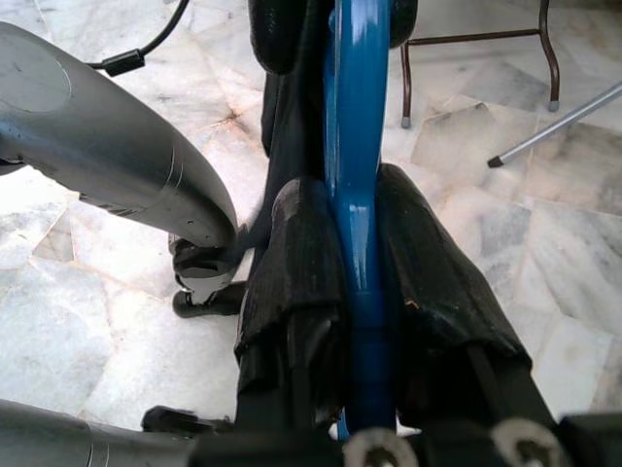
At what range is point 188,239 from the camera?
45.4 centimetres

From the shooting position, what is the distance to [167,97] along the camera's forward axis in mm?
1132

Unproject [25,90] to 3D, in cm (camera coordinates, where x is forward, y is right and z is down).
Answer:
(25.0, -18.0, -8.6)

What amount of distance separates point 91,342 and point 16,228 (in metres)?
0.37

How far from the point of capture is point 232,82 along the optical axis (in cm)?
117.4

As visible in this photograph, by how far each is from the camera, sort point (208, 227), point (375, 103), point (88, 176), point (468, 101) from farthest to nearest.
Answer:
point (468, 101) > point (208, 227) > point (88, 176) > point (375, 103)

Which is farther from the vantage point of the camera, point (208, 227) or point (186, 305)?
point (186, 305)

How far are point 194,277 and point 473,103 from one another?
3.310 feet

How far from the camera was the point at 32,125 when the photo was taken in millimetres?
254

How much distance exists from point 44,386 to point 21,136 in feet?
2.38

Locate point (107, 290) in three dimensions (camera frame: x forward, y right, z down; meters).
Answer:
(0.872, -0.449, 0.142)

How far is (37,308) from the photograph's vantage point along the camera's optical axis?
850mm

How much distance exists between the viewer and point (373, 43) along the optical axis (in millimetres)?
63

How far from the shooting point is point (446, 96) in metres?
1.18

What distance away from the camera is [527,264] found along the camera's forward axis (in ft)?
3.00

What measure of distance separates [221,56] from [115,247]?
2.235 ft

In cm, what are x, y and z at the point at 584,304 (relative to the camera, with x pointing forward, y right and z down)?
(87.6, 61.8, 17.4)

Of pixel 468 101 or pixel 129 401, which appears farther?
pixel 468 101

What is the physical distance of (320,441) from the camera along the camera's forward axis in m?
0.07

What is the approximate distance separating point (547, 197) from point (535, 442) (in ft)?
3.65

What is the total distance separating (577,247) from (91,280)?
1141mm

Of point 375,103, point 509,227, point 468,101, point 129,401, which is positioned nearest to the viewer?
point 375,103
